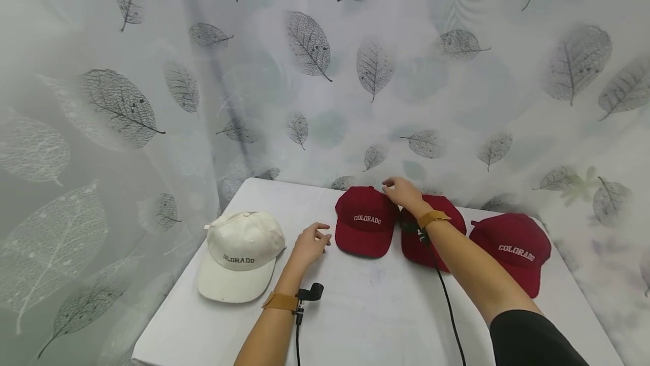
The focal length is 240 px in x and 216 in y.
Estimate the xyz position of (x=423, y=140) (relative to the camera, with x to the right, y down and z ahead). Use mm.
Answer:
(296, -139, 704)

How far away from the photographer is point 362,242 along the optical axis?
26.94 inches

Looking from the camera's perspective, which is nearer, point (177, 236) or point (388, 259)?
point (177, 236)

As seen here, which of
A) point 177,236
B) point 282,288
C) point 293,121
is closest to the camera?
point 282,288

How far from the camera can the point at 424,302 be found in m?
0.575

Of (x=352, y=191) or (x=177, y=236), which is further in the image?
(x=352, y=191)

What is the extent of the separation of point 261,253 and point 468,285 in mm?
432

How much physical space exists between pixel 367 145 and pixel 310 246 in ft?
1.260

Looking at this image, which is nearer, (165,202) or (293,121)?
(165,202)

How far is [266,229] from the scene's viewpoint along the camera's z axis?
1.920ft

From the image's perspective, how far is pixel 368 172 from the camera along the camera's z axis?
82.2cm

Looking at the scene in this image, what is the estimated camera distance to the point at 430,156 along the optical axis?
28.85 inches

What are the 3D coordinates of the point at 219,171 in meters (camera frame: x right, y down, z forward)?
(-0.344, -0.042, 0.800)

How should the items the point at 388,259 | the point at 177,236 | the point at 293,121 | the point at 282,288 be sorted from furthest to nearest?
1. the point at 293,121
2. the point at 388,259
3. the point at 177,236
4. the point at 282,288

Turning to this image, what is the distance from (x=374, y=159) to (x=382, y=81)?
0.256m

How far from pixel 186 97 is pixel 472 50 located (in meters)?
0.625

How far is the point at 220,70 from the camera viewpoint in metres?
0.630

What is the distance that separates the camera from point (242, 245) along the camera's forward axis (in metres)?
0.539

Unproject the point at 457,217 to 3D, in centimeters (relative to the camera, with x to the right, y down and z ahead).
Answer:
(39.8, 11.4, 70.8)

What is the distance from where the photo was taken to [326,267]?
0.647 meters

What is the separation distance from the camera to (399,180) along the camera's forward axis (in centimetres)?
64.5

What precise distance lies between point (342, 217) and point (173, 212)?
1.461 ft

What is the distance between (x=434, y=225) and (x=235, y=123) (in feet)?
2.085
